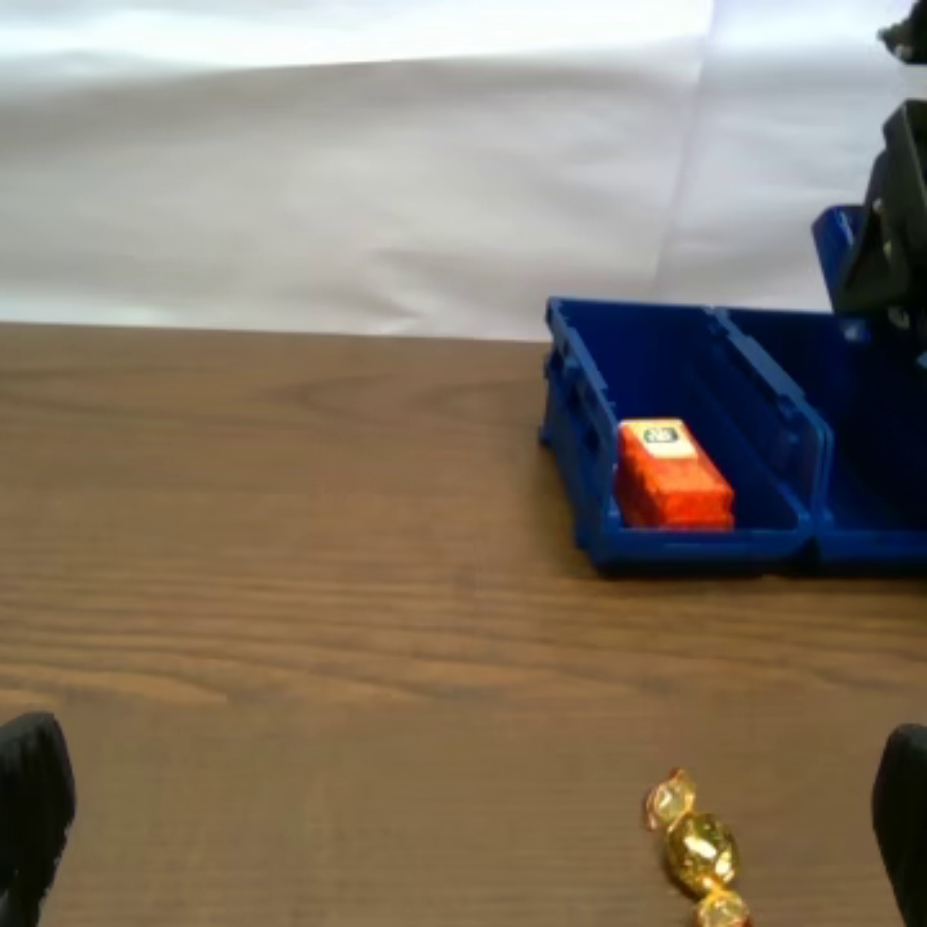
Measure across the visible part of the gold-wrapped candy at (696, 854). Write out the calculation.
Actual span ≈ 2.3 cm
Edge pixels: (669, 867), (732, 839)
Span in pixels = sqrt((732 - 669)^2 + (867 - 839)^2) = 69 px
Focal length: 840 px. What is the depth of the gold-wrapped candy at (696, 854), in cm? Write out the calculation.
Depth = focal length * actual span / span in pixels = 840 * 2.3 / 69 = 28.0 cm
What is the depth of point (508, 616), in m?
0.370
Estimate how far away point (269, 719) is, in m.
0.311
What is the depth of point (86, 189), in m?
0.554
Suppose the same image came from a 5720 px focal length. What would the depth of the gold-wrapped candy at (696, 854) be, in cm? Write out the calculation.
Depth = focal length * actual span / span in pixels = 5720 * 2.3 / 69 = 190.7 cm
